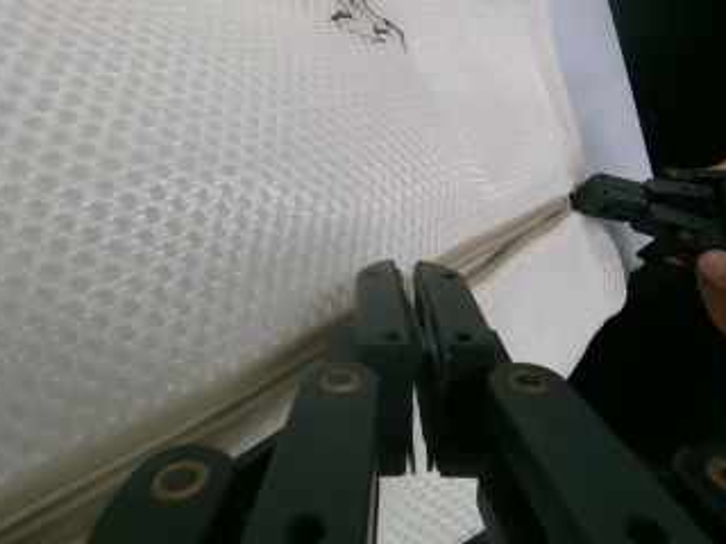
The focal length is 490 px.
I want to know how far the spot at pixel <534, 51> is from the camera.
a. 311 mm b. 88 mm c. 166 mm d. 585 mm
a
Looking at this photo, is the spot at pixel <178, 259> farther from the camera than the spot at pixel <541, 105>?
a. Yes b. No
b
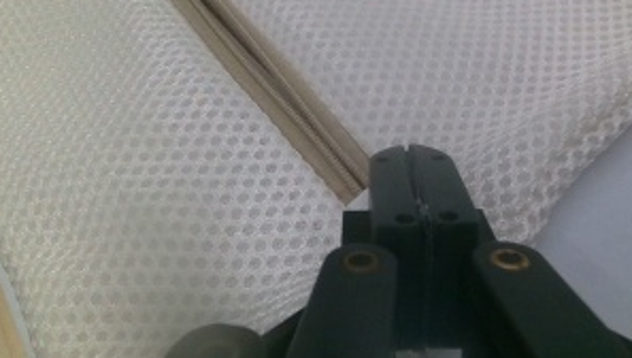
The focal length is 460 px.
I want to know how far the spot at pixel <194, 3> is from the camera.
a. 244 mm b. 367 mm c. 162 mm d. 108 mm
c
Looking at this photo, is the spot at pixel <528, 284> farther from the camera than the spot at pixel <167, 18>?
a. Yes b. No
b
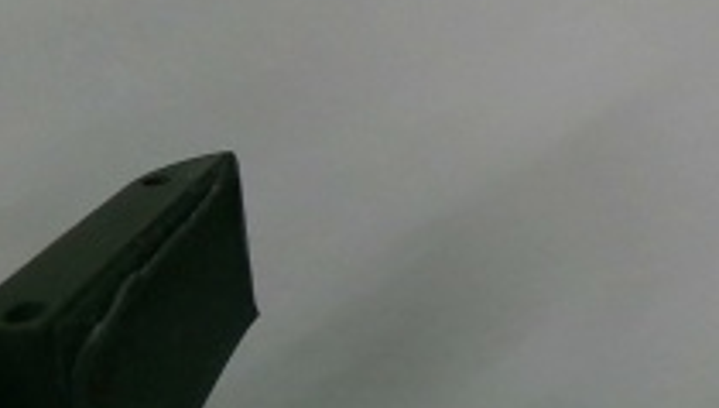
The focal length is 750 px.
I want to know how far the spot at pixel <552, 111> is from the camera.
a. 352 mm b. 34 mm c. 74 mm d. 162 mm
d
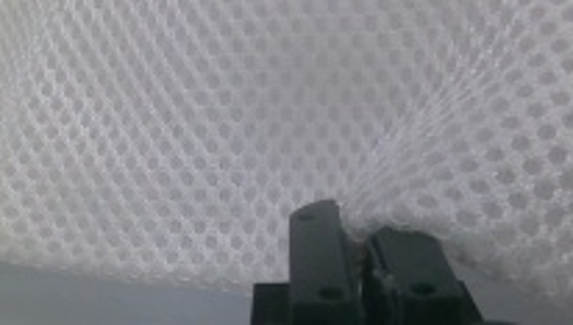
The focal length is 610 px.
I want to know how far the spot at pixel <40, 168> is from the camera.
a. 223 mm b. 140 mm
b
